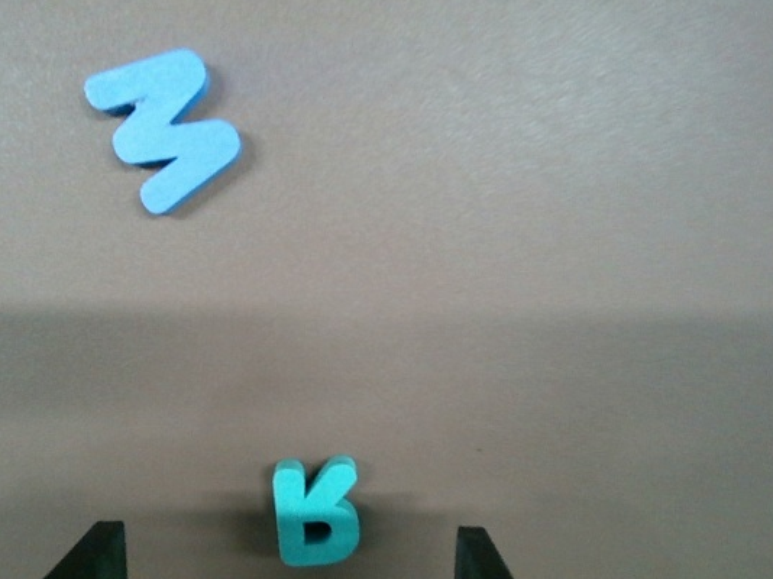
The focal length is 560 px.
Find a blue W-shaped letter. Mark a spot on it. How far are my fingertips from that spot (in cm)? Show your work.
Where the fingertips would meet: at (292, 554), depth ≈ 16.4 cm
Blue W-shaped letter: at (157, 89), depth ≈ 14.5 cm
Ahead = object depth - fingertip depth = 14.5 - 16.4 = -1.9 cm
Right of the fingertips ≈ -3.4 cm
Down from the fingertips ≈ -12.8 cm
Distance = √(ahead² + right² + down²) = √((-1.9)² + (-3.4)² + (-12.8)²) = 13.4 cm
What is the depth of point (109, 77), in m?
0.144
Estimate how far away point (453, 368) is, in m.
0.171
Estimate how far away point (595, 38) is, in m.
0.151
